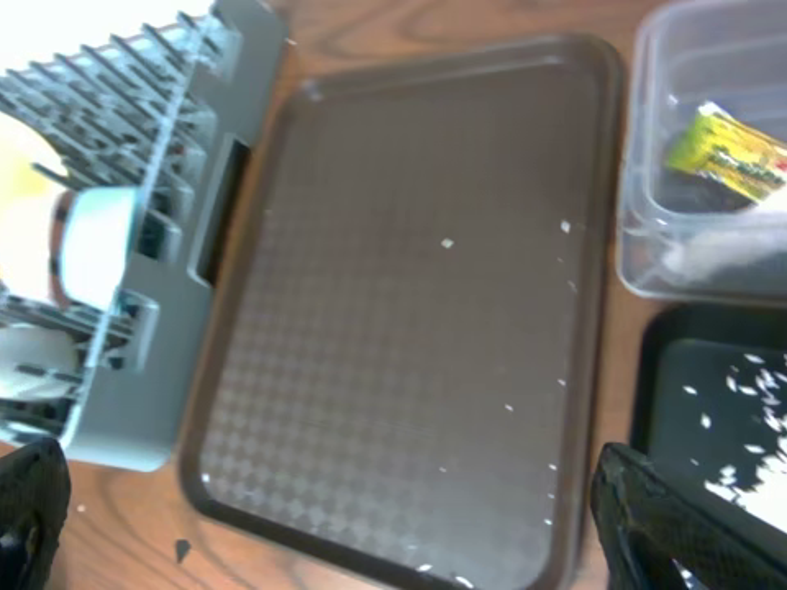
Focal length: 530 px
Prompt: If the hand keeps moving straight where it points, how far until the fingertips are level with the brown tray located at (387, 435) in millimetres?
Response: 226 mm

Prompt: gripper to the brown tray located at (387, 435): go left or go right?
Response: Right

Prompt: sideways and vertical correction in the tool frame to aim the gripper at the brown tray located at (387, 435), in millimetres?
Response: 44 mm right, 174 mm down

